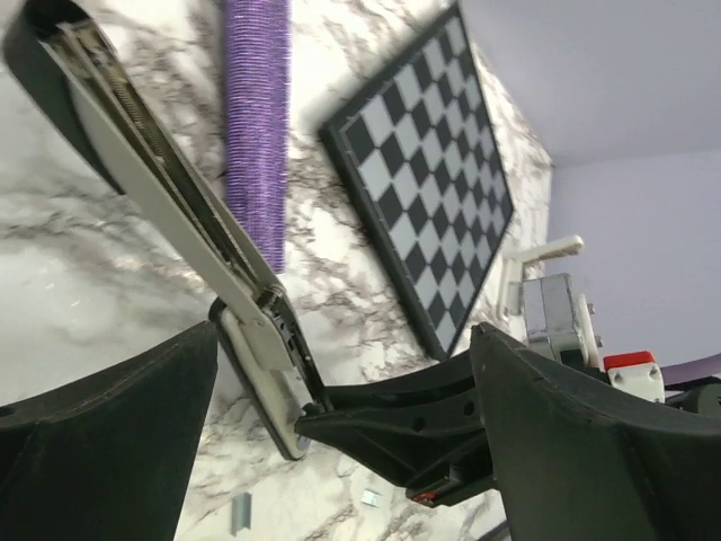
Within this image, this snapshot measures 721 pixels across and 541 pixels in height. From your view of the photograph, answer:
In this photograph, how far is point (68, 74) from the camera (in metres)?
0.128

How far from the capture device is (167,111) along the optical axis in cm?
26.7

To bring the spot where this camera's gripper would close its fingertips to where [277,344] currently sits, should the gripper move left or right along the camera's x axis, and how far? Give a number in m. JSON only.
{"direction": "left", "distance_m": 0.037}

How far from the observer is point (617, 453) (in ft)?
0.210

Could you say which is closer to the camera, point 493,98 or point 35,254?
point 35,254

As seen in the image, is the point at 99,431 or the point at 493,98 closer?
the point at 99,431

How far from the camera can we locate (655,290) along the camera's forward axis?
83.1cm

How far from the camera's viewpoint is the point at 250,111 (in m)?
0.278

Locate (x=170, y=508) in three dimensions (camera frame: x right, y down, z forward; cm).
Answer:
(-4.9, 5.9, 11.1)

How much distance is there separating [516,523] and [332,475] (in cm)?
32.0

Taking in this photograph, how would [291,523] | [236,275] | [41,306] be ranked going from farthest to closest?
[291,523]
[41,306]
[236,275]

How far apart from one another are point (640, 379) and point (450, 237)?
1.163ft

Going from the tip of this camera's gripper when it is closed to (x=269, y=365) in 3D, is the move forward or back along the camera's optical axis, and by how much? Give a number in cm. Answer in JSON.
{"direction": "forward", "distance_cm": 8.6}

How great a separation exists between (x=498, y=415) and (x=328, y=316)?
0.277m

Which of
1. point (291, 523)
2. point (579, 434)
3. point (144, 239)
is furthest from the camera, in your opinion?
point (291, 523)

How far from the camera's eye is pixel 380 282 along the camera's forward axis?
447mm

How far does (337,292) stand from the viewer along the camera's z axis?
1.300 ft

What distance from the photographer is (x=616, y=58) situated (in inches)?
24.55

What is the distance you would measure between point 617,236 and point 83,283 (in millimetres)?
937

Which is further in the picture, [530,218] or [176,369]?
[530,218]

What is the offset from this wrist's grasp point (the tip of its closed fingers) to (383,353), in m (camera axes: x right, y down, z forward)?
(0.027, 0.061, 0.306)

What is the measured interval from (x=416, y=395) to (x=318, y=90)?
0.860ft

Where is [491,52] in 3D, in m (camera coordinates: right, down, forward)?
(0.189, -0.329, 0.645)

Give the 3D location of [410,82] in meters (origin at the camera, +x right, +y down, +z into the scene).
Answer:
(0.048, -0.195, 0.444)

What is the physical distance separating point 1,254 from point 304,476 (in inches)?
10.60

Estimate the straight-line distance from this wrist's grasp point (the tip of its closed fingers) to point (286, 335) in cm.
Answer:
8.2

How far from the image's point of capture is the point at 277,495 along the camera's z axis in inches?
13.58
